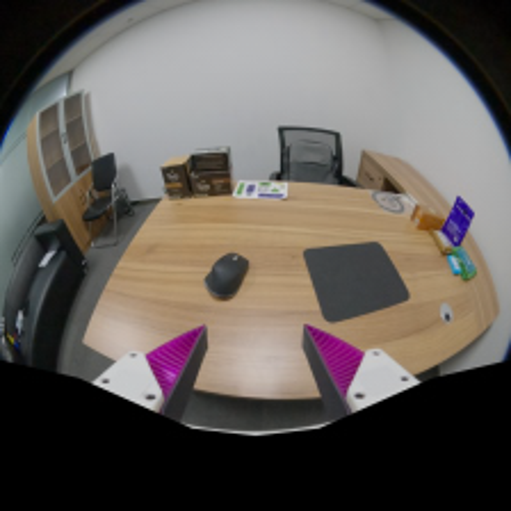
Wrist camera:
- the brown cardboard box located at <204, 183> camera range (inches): 26.3
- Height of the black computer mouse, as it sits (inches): 1.9
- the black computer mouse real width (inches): 2.4
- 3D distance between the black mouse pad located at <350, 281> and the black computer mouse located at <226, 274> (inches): 11.1
